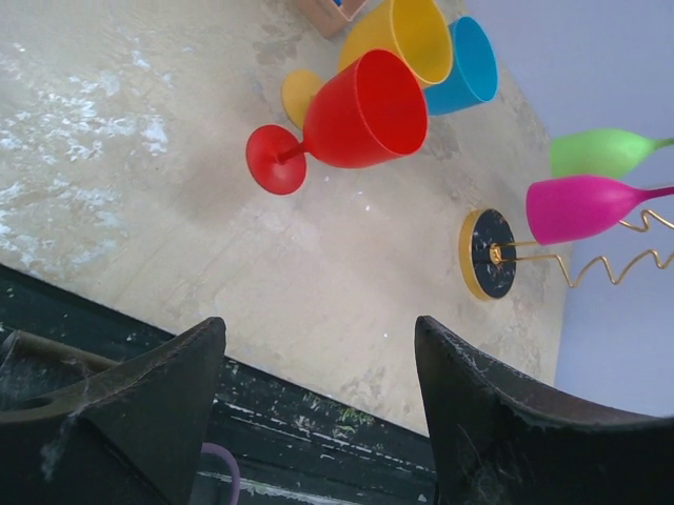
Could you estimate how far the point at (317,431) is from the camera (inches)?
17.7 inches
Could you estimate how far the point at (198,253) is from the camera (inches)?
14.8 inches
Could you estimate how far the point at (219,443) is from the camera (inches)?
14.6 inches
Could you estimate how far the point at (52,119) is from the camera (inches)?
12.1 inches
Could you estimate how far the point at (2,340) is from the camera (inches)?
11.0 inches
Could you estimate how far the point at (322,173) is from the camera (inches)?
18.8 inches
